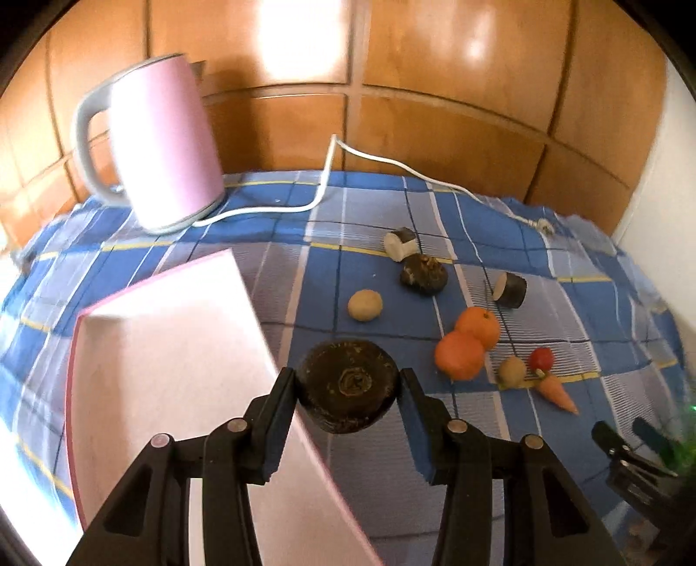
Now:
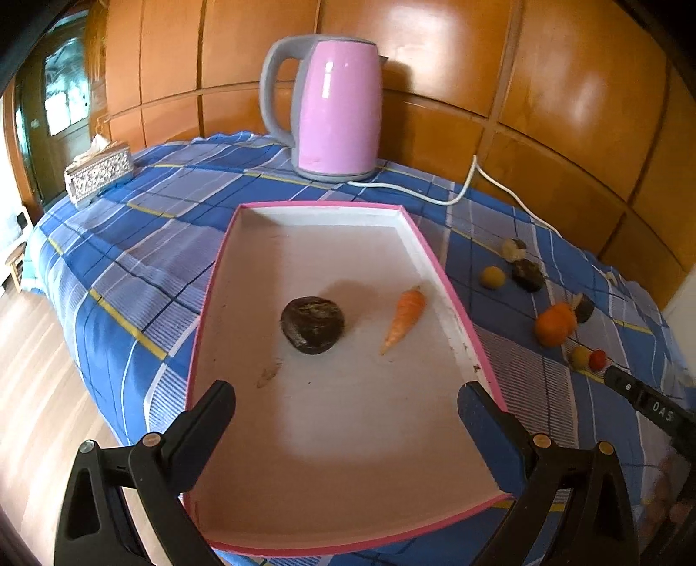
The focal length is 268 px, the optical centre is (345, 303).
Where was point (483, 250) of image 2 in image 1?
[356, 260]
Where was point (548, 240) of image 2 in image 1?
[454, 205]
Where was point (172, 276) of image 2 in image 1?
[55, 410]
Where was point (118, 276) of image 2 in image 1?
[26, 416]
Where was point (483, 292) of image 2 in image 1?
[355, 329]
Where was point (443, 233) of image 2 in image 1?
[298, 256]
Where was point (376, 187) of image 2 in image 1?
[223, 219]
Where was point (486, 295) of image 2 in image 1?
[359, 333]
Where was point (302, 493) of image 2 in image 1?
out of view
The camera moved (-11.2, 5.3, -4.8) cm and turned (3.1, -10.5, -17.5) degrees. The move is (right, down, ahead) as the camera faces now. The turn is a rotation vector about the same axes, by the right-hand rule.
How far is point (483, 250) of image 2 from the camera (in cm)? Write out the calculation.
Same point in image 1: (356, 260)
Lens distortion: too large to triangulate
Depth ≈ 32.0 cm
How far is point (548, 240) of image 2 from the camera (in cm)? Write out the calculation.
Same point in image 1: (454, 205)
Lens distortion: too large to triangulate
Depth ≈ 37.6 cm
